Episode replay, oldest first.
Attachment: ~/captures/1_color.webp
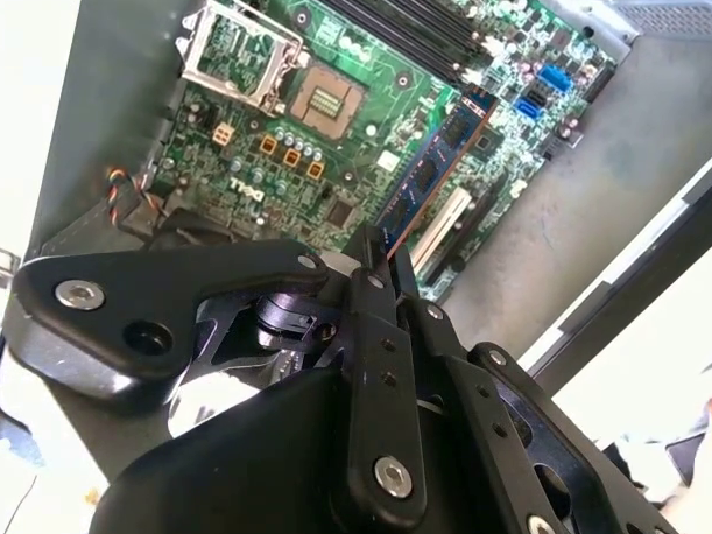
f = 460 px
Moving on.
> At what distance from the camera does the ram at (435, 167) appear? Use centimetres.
14.8 centimetres.
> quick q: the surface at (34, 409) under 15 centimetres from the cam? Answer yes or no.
Yes.
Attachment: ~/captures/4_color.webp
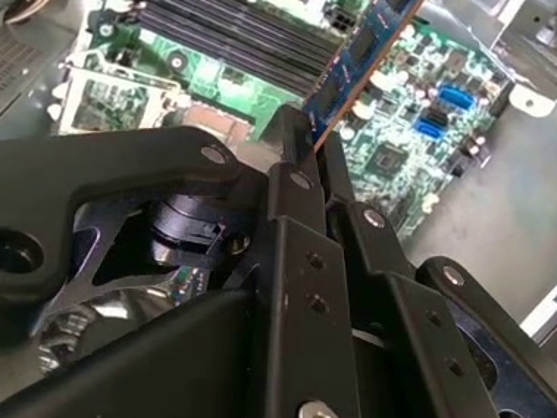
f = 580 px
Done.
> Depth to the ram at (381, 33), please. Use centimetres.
14.0 centimetres.
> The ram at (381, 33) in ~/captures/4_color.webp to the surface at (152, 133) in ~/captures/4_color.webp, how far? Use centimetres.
6.6 centimetres.
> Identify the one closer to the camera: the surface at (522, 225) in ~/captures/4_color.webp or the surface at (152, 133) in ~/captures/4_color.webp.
The surface at (152, 133) in ~/captures/4_color.webp.
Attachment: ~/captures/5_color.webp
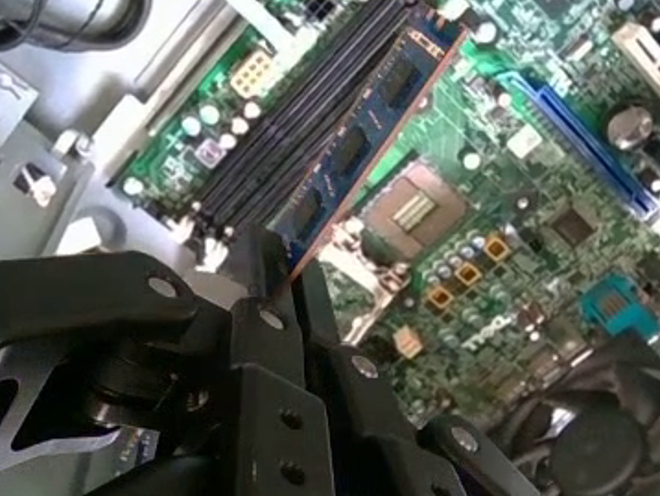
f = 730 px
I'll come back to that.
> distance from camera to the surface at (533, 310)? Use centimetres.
40.1 centimetres.
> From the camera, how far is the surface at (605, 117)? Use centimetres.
35.5 centimetres.
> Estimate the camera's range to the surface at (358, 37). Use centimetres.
31.9 centimetres.
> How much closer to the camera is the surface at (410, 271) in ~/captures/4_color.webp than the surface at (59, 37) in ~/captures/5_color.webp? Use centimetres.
19.5 centimetres.
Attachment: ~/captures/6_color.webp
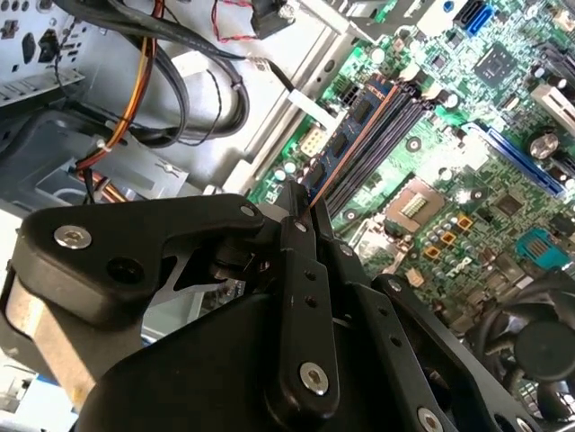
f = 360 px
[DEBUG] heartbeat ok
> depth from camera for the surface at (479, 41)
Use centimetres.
23.5 centimetres.
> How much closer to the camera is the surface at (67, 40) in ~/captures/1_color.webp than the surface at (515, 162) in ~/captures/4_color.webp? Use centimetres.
16.8 centimetres.
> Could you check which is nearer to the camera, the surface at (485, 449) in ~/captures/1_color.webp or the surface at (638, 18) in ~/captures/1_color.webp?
The surface at (485, 449) in ~/captures/1_color.webp.
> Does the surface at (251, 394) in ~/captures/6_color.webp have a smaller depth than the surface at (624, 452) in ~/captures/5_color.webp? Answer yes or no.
Yes.
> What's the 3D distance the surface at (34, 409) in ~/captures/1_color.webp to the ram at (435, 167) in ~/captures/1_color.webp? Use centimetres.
12.1 centimetres.
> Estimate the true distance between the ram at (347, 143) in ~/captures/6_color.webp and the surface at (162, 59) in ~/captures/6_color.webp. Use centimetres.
13.6 centimetres.
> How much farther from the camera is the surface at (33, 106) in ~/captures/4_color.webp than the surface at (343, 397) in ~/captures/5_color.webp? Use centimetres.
18.1 centimetres.
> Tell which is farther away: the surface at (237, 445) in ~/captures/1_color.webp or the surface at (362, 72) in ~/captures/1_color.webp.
The surface at (362, 72) in ~/captures/1_color.webp.
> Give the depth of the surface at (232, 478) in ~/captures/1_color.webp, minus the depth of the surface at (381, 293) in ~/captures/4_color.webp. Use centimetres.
-4.1 centimetres.
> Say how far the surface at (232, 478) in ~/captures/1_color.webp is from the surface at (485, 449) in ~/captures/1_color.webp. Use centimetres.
4.0 centimetres.
